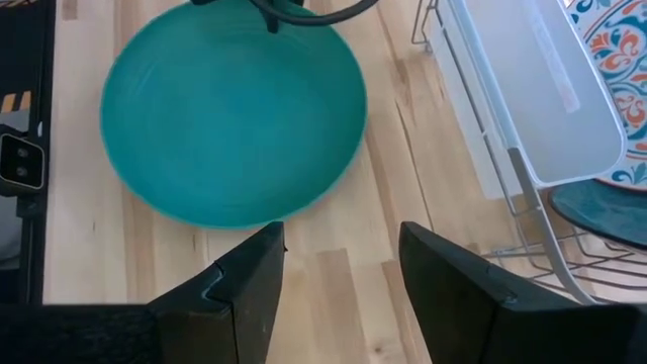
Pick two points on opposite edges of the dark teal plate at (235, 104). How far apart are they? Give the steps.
Actual size: about 24.3 cm
Opposite edges: (108, 77), (353, 154)
Size in the image = sqrt((353 - 108)^2 + (154 - 77)^2) = 257 px
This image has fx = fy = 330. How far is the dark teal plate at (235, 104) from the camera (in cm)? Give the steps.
Distance from the camera = focal length * actual size / size in the image = 330 * 24.3 / 257 = 31.2 cm
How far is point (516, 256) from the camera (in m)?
0.322
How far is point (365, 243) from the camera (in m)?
0.320
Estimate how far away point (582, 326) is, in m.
0.042
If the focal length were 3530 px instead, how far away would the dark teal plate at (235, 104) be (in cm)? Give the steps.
Distance from the camera = focal length * actual size / size in the image = 3530 * 24.3 / 257 = 333.8 cm
